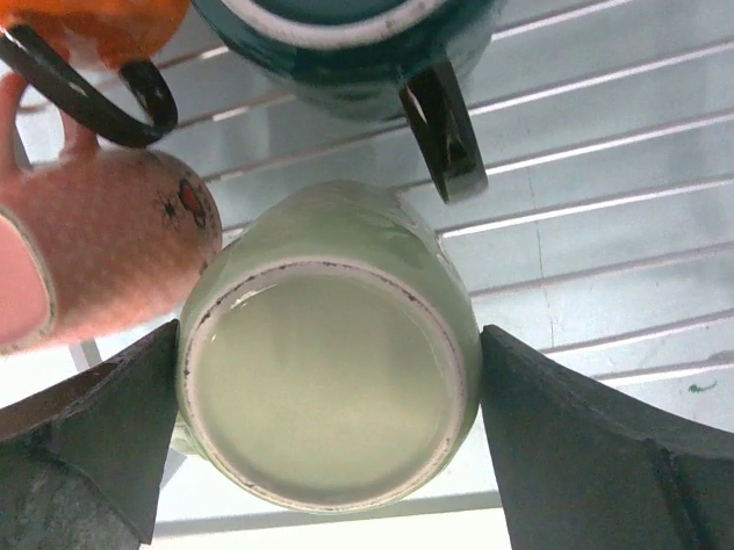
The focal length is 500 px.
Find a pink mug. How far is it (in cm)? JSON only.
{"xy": [73, 244], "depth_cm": 13.9}
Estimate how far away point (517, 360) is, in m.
0.114
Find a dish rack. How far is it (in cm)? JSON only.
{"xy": [634, 248], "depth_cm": 23.1}
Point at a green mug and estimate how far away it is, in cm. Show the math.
Pixel: (330, 356)
Opposite edges: (223, 251), (442, 469)
Apparent size = sqrt((442 - 223)^2 + (469 - 251)^2) = 309 px
Physical size: about 7.6 cm
Depth = focal length * physical size / apparent size = 500 * 7.6 / 309 = 12.3 cm
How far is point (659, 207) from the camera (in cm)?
22.4
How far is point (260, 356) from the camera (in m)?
0.119
